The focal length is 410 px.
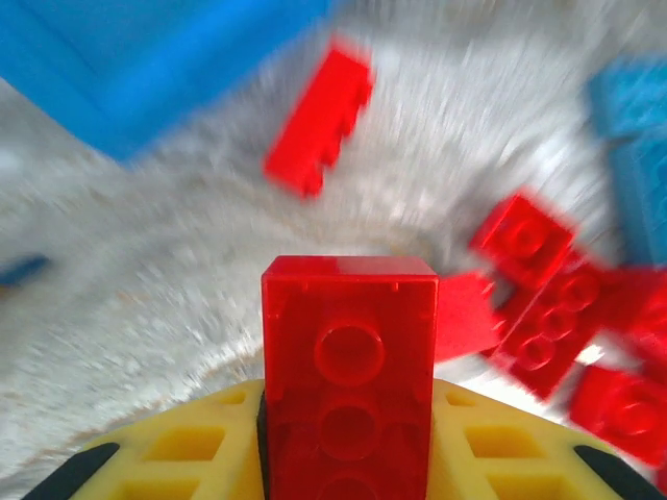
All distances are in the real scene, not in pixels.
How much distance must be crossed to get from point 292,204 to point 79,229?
0.101 m

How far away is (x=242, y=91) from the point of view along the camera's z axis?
0.647 feet

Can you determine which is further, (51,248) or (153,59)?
(51,248)

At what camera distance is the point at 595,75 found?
0.195 metres

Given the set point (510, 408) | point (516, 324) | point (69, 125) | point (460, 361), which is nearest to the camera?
point (510, 408)

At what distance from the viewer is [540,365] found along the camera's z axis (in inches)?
6.82

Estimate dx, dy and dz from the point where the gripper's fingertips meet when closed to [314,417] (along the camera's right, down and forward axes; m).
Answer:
(-0.006, -0.002, -0.013)

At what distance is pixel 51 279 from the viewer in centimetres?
18.9

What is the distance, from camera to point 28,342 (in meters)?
0.187

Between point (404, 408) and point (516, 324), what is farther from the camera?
point (516, 324)

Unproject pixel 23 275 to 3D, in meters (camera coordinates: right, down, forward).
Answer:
(-0.141, 0.011, 0.180)

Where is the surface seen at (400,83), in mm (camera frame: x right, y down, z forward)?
(31, -82, 200)

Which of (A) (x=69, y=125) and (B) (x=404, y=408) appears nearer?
(B) (x=404, y=408)

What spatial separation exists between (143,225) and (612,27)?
253 mm

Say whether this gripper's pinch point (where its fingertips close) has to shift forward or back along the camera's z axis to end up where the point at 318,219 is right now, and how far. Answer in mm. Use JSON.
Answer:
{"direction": "forward", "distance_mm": 102}

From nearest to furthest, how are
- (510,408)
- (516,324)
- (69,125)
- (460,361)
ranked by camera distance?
(510,408) → (69,125) → (516,324) → (460,361)

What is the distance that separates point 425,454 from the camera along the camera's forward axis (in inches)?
3.07

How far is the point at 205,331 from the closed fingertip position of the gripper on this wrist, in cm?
11.6

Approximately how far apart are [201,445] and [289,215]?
14.1cm

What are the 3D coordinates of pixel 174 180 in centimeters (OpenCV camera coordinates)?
(-7.8, -3.3, 19.4)

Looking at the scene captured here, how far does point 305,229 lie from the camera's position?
0.639 feet

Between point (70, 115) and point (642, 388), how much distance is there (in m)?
0.245

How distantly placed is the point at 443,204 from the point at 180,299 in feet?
0.435

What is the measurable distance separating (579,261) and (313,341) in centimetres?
14.9

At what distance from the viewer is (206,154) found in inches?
7.67

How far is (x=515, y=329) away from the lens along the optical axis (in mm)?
176

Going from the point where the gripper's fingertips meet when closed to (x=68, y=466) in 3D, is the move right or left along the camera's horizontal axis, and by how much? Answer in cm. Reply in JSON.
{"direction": "left", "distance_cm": 4.0}
